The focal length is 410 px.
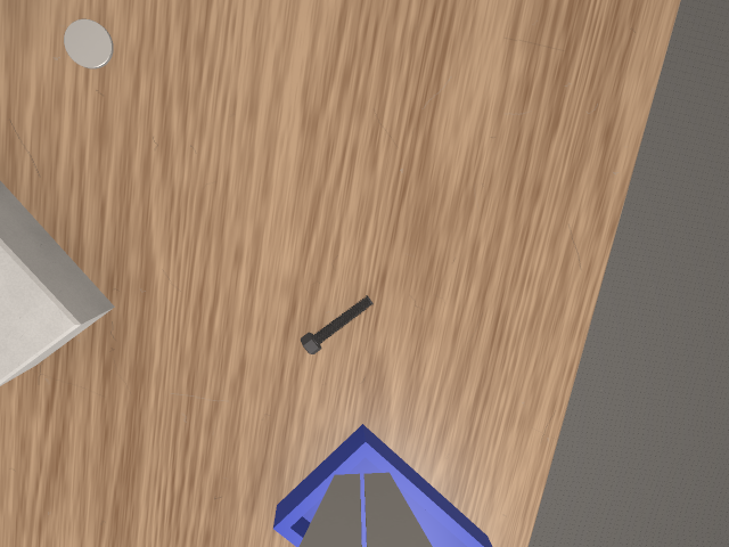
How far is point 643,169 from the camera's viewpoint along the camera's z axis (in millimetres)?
1075

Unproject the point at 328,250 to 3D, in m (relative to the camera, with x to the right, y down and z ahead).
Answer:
(-0.017, -0.011, 0.199)

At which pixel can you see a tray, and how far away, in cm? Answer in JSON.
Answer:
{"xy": [403, 476], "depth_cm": 20.7}

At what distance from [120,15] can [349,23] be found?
0.096 m

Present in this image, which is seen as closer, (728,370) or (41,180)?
(41,180)

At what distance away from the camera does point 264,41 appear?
0.591 feet

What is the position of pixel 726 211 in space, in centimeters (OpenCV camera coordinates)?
(98.0, -16.8, 111.8)

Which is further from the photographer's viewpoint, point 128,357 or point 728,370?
point 728,370

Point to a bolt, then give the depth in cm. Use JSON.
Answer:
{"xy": [334, 326], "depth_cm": 19.9}

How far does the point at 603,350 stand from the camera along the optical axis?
1.161m

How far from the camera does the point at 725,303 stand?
1.169 metres

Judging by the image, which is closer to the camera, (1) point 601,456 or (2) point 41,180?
(2) point 41,180

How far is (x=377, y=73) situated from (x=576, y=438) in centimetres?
132.0

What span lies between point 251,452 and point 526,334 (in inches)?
6.18

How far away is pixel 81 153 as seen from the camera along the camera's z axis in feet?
0.596

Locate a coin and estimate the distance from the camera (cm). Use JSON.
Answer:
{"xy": [88, 43], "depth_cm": 17.2}

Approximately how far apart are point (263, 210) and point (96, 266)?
0.267ft

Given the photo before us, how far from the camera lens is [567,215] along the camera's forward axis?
207mm

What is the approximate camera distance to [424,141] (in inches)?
7.64

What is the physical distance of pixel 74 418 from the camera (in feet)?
0.667
